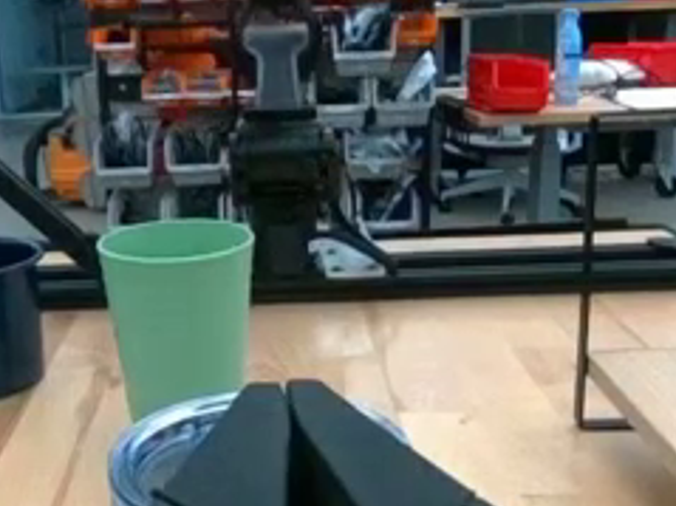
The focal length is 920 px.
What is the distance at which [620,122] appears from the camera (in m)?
2.348

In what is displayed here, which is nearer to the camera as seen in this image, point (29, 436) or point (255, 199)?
point (29, 436)

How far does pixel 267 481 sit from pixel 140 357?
41.8 cm

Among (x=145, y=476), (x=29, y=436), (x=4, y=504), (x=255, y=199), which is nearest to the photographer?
(x=145, y=476)

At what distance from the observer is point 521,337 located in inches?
27.00

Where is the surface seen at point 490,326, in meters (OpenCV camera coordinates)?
(0.110, 0.055, 0.712)

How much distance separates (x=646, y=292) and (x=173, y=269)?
459mm

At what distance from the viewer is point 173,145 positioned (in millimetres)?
2336

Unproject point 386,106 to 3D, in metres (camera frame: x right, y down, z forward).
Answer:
(0.107, -0.363, 2.311)

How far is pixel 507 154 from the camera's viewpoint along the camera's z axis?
4299 millimetres

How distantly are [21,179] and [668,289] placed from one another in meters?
0.533

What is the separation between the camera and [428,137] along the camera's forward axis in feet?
7.923

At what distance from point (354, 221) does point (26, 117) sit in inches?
175.59

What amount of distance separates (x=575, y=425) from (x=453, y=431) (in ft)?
0.227

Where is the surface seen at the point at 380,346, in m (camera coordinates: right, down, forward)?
(0.027, 0.068, 0.673)

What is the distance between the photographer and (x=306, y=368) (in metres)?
0.630

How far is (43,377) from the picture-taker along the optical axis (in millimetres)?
610

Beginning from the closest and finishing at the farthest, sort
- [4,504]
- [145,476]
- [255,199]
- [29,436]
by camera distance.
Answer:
1. [145,476]
2. [4,504]
3. [29,436]
4. [255,199]

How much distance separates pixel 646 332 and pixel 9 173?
501 millimetres

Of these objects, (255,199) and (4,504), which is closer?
(4,504)

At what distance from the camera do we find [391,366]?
637 millimetres

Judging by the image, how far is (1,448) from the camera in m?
0.511
